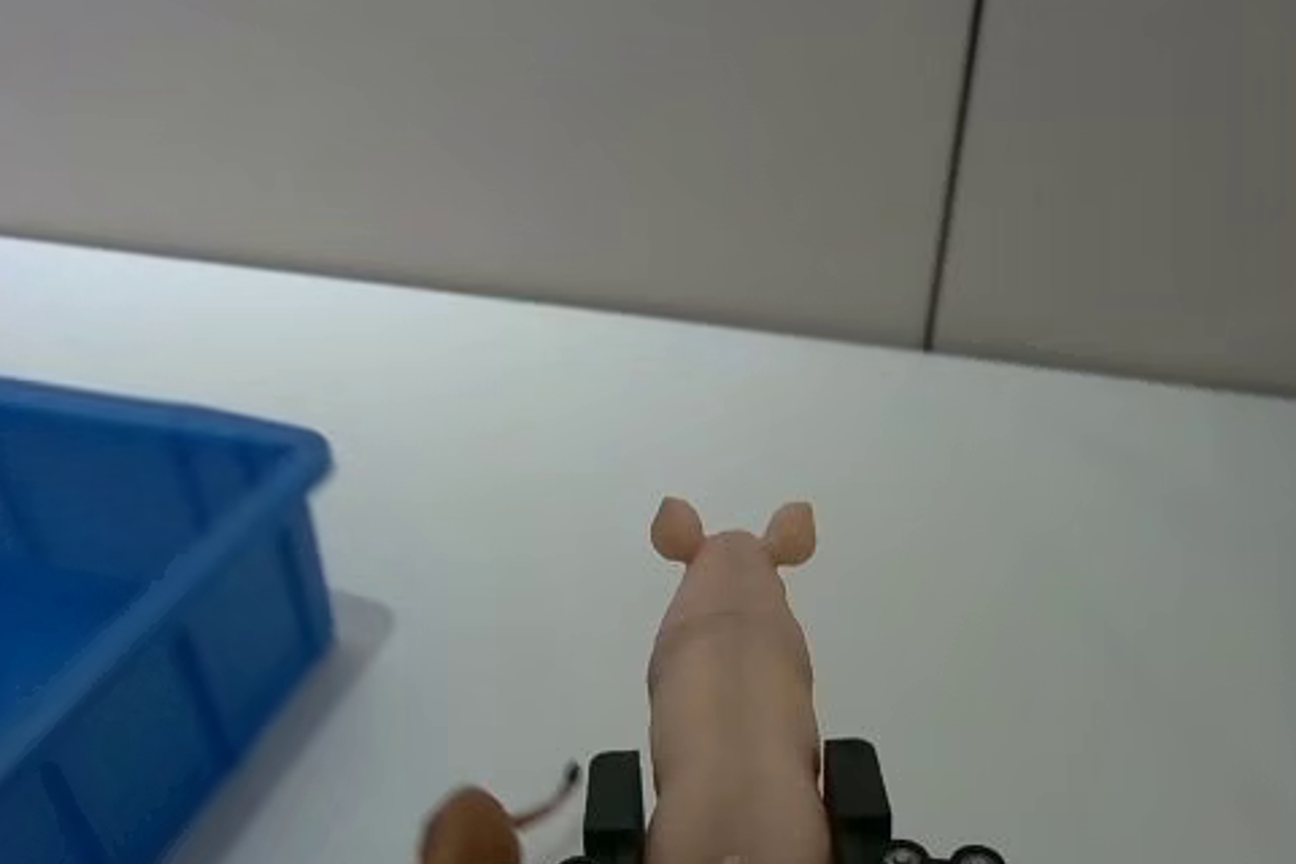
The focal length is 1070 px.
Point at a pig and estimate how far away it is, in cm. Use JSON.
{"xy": [741, 846], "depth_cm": 15.4}
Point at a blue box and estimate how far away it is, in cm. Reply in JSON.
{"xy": [87, 603], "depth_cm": 35.1}
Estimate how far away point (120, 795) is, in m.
0.25
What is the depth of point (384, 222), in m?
0.55
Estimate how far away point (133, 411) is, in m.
0.32
